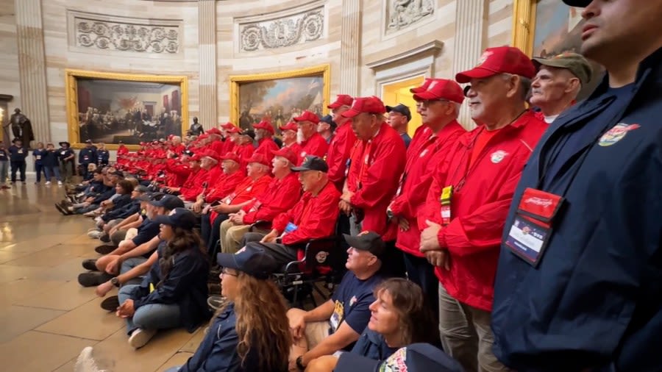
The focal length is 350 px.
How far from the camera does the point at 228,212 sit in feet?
17.7

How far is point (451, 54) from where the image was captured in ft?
25.9

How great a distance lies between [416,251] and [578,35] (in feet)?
14.0

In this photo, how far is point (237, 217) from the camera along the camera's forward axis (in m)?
4.91

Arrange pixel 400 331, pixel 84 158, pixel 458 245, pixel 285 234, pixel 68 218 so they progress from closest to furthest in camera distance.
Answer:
pixel 458 245 < pixel 400 331 < pixel 285 234 < pixel 68 218 < pixel 84 158

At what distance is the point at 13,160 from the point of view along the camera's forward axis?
599 inches

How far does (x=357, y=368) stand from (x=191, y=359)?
44.2 inches

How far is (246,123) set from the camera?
53.5ft

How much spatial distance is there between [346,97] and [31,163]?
705 inches

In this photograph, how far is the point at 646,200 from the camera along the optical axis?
0.78 meters

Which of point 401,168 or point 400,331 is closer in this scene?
point 400,331

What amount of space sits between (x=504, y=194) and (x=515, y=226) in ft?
1.94

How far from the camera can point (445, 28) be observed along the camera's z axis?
26.6 ft

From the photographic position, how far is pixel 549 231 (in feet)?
3.19

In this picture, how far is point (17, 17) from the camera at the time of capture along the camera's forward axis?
52.0 feet

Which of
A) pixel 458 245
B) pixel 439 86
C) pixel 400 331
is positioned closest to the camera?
pixel 458 245

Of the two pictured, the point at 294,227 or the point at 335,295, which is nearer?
the point at 335,295

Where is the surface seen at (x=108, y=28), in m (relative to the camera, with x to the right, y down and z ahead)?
(-10.91, -7.74, 17.20)

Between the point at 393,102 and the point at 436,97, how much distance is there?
8.14 m

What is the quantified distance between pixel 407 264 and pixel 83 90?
64.3 ft

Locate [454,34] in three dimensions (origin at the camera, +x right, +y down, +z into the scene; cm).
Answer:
(271, -332, 766)

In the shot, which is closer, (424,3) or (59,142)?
(424,3)

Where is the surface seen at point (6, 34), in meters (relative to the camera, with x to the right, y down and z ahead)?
(-14.61, -6.82, 15.81)
